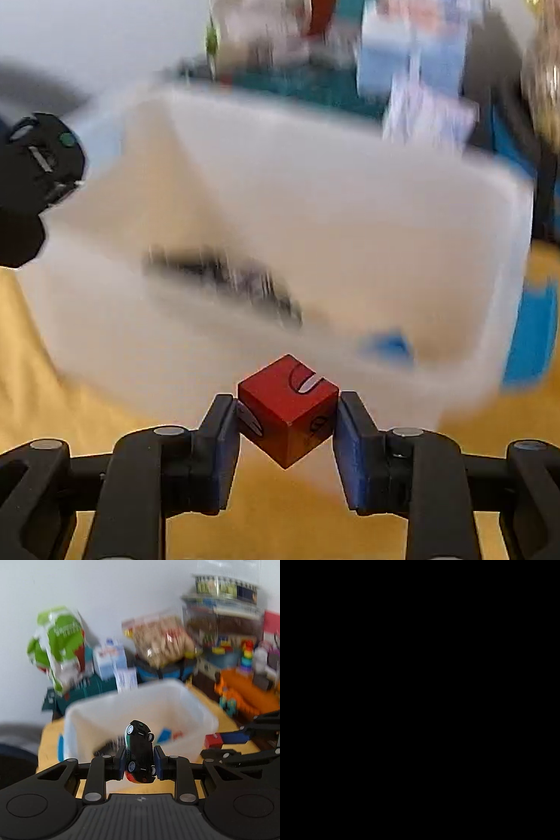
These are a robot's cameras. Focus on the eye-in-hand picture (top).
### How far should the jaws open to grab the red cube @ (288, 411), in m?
Approximately 0.024m.

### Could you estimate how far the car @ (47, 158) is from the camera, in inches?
It's roughly 6.1in from the lens.

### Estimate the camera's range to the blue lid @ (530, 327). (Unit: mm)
Its depth is about 259mm.

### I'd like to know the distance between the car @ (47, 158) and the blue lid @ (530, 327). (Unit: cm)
I'd say 22.7cm.

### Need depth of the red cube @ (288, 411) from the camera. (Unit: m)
Roughly 0.125m.

